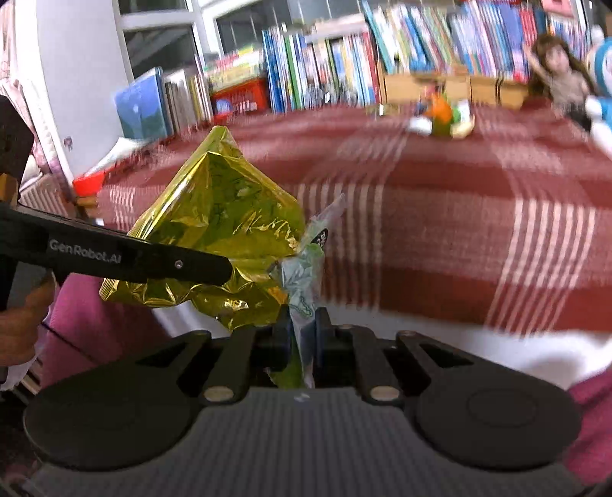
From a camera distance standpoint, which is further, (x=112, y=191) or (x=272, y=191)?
(x=112, y=191)

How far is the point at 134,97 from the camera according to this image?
2.155ft

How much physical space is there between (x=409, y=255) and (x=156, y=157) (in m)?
0.56

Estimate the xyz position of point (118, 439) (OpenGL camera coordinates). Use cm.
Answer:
(-3.5, -3.8, -3.7)

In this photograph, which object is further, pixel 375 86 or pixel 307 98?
pixel 307 98

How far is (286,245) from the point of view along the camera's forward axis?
6.79 inches

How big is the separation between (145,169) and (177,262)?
472 millimetres

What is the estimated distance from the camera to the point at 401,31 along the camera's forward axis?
0.61 m

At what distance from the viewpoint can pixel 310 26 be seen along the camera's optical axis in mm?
710

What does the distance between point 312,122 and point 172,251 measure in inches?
19.95

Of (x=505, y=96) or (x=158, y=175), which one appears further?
(x=505, y=96)

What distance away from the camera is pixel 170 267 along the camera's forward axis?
4.98 inches

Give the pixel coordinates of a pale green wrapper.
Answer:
[304, 275]

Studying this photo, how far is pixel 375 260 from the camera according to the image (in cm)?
26.6

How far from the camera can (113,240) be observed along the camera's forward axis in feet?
0.36

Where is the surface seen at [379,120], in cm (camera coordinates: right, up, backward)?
(14.2, 22.8, -47.6)

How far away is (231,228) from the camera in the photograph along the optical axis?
0.544ft

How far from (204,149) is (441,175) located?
201 mm
